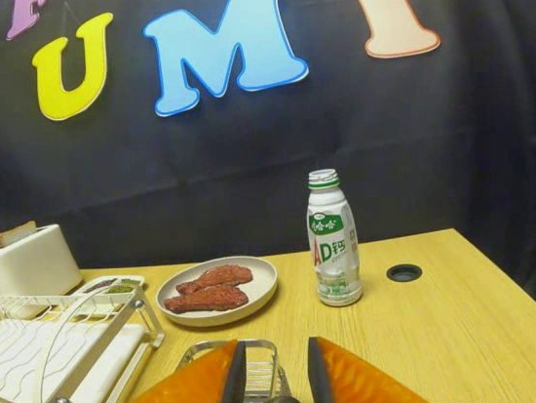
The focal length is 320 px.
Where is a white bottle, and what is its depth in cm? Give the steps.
Location: (333, 238)
Endpoints: (309, 241), (356, 234)
Size in the image = √((356 - 309)² + (241 - 234)²) = 48 px
Actual size ≈ 5.9 cm
Depth = focal length · actual size / size in the image = 320 · 5.9 / 48 = 39.3 cm
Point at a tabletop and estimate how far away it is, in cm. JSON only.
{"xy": [476, 342], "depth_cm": 26.5}
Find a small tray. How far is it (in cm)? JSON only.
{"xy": [111, 281], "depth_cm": 60.9}
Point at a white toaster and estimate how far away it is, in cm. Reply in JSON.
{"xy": [27, 262], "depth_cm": 48.4}
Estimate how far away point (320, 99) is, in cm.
58.6
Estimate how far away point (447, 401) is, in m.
0.20
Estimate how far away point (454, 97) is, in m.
0.54
